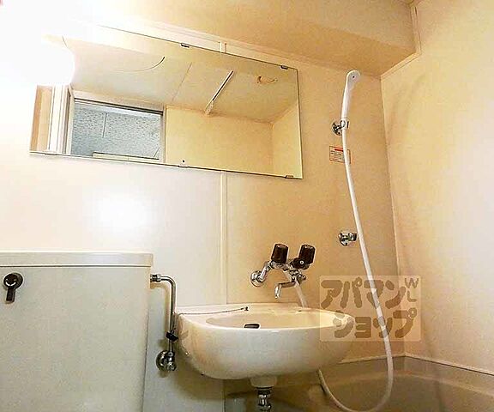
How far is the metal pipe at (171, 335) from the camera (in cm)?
108.7
